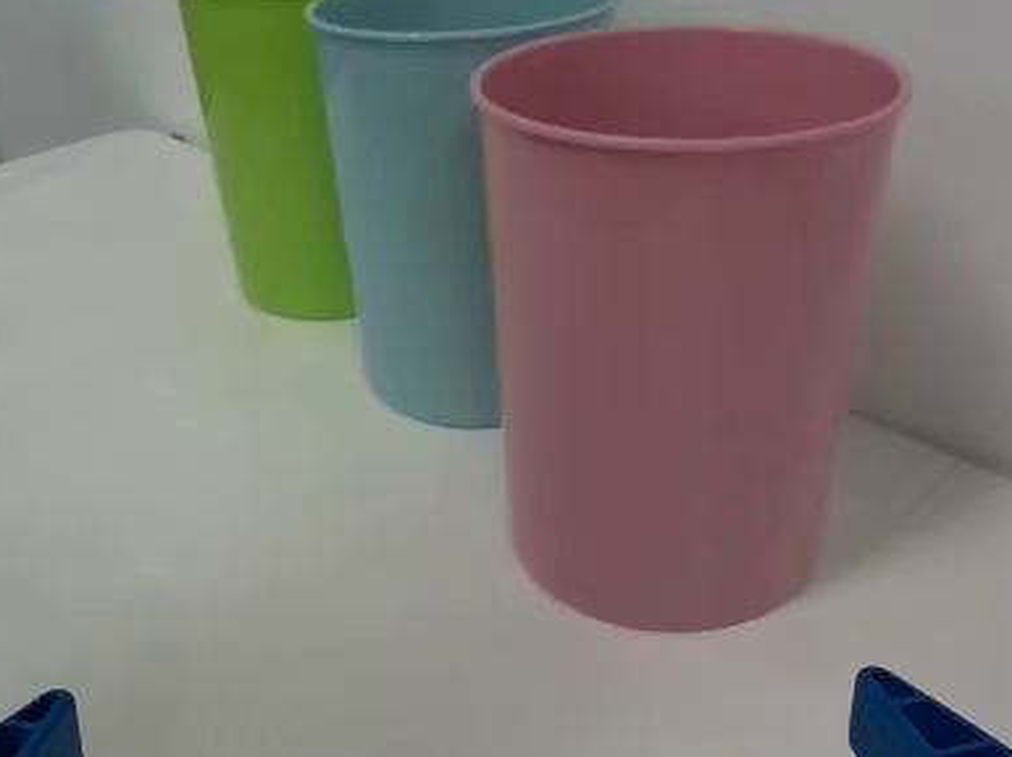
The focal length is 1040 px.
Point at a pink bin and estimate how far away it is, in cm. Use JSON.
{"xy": [679, 279], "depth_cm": 36.0}
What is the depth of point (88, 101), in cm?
119.7
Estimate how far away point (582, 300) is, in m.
0.381
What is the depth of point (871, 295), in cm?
55.7
